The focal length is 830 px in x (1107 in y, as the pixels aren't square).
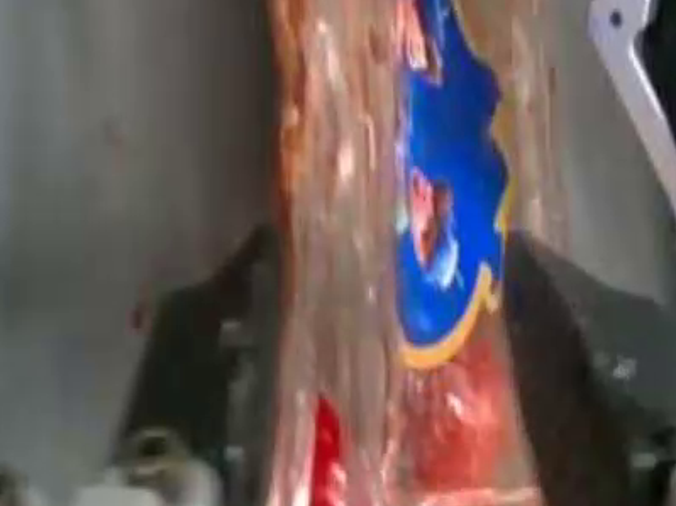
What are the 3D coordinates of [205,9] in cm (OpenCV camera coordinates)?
(-2.6, -3.5, 15.9)

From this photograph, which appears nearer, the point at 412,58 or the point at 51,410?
the point at 51,410

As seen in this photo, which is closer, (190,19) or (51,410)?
(51,410)

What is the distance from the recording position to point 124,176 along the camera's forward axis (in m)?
0.137

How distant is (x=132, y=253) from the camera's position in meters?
0.135

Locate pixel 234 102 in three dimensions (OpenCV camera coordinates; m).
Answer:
(-0.021, -0.022, 0.162)

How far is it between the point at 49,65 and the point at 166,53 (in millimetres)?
26

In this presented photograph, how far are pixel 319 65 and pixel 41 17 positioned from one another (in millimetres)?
44

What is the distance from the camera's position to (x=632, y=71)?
0.160m

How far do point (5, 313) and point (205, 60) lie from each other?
0.058 meters

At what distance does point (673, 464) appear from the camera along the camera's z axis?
86mm

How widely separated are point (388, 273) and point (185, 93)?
0.048 m

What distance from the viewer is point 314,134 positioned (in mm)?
132

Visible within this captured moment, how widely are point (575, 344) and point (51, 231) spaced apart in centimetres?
7.6

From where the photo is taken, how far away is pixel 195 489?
0.272 feet

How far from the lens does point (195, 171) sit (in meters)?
0.150

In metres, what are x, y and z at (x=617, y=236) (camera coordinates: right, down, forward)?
(0.119, -0.005, 0.354)

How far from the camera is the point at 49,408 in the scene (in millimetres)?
118

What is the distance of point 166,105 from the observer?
14.7 centimetres

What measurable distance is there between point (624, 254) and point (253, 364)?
0.951 feet
